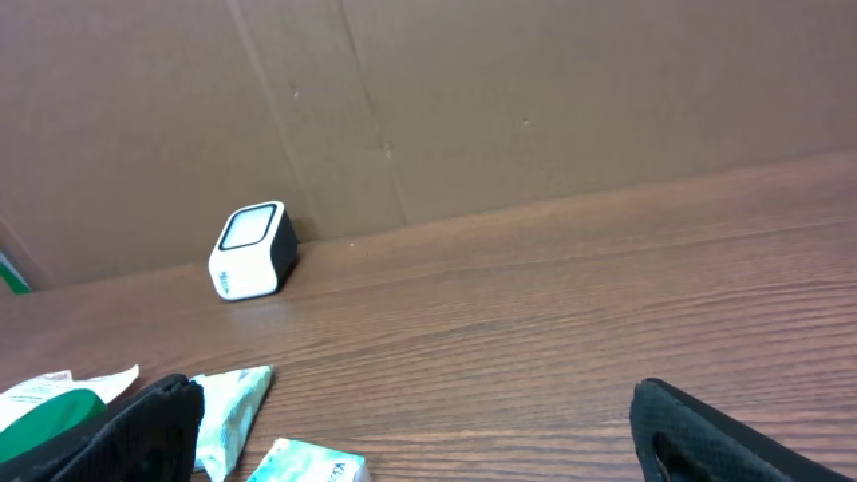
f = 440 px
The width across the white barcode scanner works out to 12.0 cm.
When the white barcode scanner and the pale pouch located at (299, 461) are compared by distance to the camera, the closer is the pale pouch.
